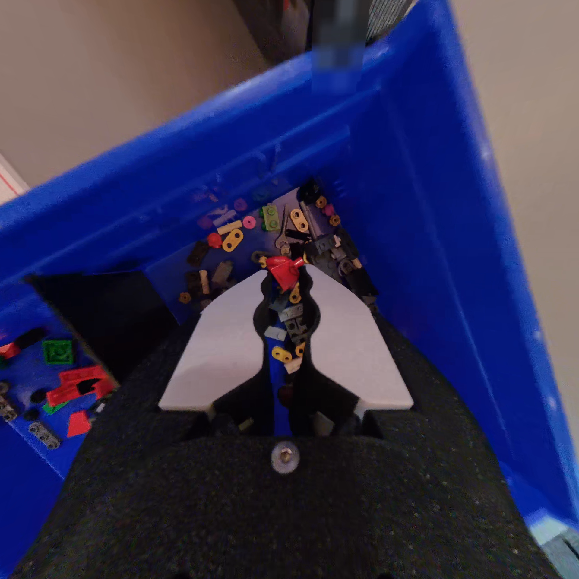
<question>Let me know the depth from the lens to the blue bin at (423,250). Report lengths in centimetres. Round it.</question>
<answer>11 cm.</answer>
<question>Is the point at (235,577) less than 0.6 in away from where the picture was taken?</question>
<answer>no</answer>
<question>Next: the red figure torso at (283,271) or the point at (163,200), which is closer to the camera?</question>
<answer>Going with the point at (163,200).</answer>
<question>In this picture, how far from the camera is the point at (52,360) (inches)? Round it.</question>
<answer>That's 6 in.</answer>
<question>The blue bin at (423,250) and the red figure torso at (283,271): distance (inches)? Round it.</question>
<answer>About 3 in apart.</answer>
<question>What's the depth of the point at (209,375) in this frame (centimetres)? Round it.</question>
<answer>Roughly 7 cm from the viewpoint.</answer>
